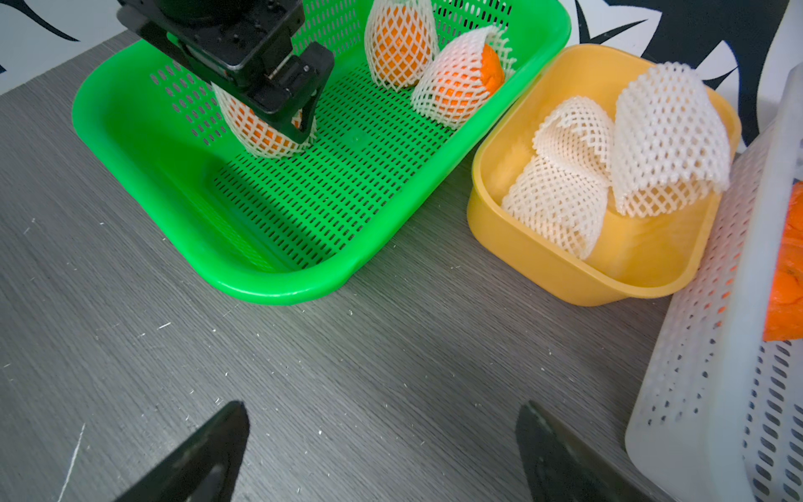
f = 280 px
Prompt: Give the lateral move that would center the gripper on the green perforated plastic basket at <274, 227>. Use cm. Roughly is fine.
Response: left: 11 centimetres

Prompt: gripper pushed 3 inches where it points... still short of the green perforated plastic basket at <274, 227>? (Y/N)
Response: Y

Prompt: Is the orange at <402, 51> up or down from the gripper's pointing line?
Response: up

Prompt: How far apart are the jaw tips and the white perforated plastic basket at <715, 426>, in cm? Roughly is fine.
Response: 13 centimetres

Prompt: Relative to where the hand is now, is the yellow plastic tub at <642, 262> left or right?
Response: right

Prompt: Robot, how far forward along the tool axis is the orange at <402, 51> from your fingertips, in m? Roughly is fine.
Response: 0.30 metres

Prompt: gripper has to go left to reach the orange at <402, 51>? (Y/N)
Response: N

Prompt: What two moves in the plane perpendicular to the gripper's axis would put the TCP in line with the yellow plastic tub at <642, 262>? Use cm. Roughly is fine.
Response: right: 21 centimetres; down: 2 centimetres

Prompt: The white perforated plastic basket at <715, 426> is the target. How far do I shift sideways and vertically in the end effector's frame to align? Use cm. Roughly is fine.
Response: right: 13 centimetres; down: 2 centimetres

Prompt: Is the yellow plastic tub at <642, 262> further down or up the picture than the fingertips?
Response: up

